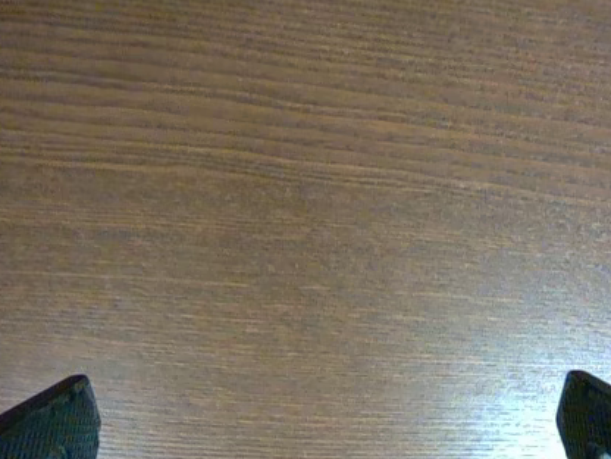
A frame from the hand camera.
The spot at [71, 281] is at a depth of 20.0 centimetres.
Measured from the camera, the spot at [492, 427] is 21.4 centimetres away.
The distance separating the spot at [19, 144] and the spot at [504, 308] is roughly 21.3 centimetres.
